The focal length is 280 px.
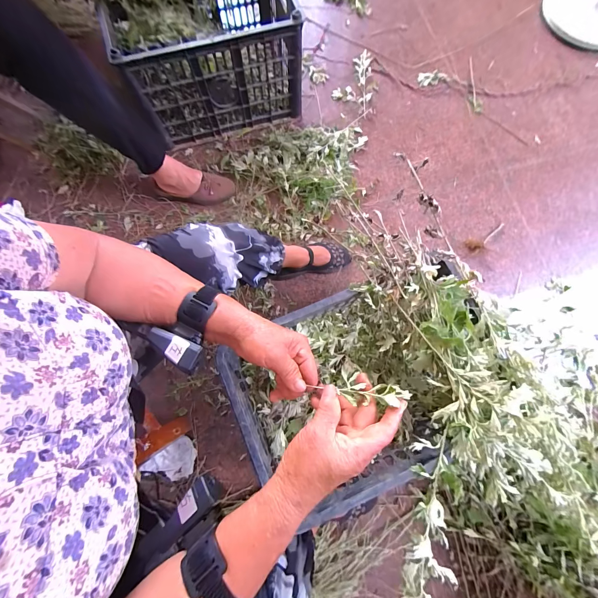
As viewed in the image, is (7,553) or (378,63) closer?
(7,553)

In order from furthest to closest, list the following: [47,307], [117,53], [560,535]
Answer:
[117,53] → [560,535] → [47,307]

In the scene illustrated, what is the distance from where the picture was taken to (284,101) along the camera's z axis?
2.990 feet

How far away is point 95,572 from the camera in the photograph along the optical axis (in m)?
0.216

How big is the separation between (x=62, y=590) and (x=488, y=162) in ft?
4.097

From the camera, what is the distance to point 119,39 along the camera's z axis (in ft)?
2.473

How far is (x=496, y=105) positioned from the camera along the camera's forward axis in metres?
0.962

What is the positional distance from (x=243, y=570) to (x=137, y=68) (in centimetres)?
101.6

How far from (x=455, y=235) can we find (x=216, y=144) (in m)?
0.828

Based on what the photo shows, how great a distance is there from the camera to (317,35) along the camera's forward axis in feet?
3.330

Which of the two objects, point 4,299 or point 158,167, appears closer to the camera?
point 4,299

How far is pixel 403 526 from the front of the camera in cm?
69.2

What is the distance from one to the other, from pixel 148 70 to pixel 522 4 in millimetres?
1375

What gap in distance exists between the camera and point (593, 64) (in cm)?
101.3

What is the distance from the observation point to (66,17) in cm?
106.0

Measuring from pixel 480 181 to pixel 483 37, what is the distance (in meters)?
0.585

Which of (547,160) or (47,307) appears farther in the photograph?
(547,160)

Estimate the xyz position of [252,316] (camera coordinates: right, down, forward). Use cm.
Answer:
(-5.6, 2.1, 33.5)

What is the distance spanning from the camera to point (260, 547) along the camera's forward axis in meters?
0.242

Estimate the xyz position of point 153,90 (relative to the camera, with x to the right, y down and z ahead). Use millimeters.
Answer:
(-389, -556, 745)

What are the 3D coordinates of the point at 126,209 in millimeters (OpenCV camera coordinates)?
(-547, -284, 886)

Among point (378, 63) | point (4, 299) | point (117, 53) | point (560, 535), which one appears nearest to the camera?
point (4, 299)

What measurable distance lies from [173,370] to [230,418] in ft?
0.696
